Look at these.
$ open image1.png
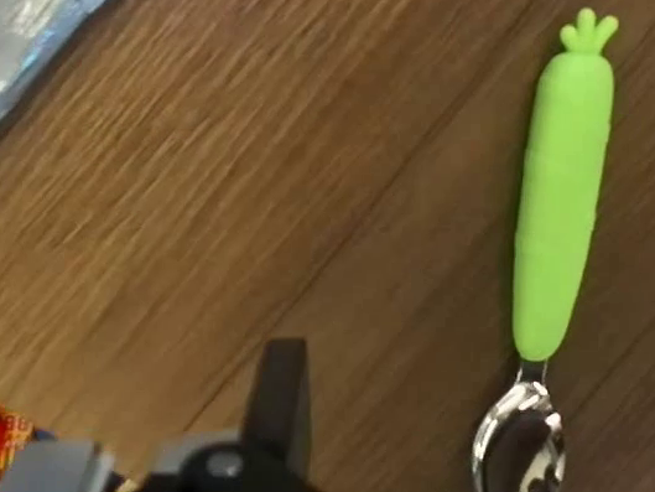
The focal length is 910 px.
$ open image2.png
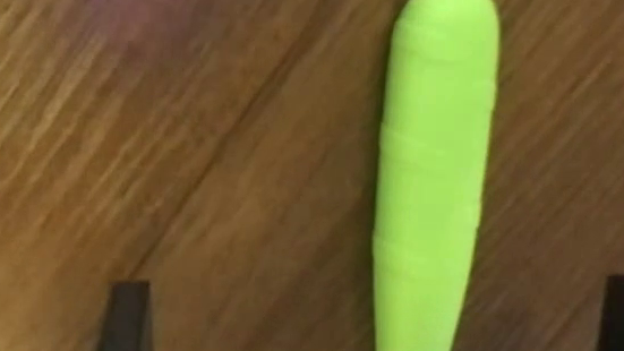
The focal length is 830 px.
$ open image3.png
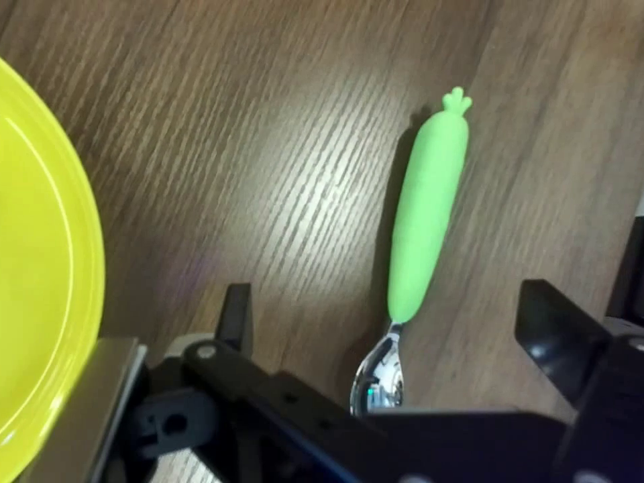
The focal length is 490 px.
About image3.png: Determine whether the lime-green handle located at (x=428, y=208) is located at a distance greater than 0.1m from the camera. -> yes
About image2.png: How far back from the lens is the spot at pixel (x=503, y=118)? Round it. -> 0.18m
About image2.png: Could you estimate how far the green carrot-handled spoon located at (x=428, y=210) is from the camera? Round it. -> 0.17m
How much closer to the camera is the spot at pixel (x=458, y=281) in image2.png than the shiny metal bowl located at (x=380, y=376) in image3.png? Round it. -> 0.03m
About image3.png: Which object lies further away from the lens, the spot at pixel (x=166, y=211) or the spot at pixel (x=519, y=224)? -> the spot at pixel (x=519, y=224)
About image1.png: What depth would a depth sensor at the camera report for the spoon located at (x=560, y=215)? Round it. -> 0.25m
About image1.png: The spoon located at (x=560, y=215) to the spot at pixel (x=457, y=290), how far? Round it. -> 0.04m
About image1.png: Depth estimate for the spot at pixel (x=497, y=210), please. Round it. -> 0.26m
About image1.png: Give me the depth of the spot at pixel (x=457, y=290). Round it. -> 0.26m
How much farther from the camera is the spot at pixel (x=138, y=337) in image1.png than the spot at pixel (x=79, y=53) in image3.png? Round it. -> 0.07m
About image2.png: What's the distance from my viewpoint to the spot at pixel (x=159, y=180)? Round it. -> 0.17m
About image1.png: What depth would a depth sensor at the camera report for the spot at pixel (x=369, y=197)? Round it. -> 0.25m
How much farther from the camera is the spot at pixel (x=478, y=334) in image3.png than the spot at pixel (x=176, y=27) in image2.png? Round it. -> 0.07m
